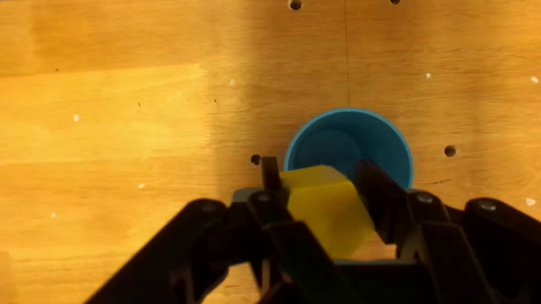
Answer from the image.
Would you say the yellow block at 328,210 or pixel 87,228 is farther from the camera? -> pixel 87,228
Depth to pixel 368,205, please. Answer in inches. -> ~6.2in
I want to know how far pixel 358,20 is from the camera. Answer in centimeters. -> ~30.5cm
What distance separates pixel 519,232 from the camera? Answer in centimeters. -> ~11.0cm
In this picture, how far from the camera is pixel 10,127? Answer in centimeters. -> ~32.3cm
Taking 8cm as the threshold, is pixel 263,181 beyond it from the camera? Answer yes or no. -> yes
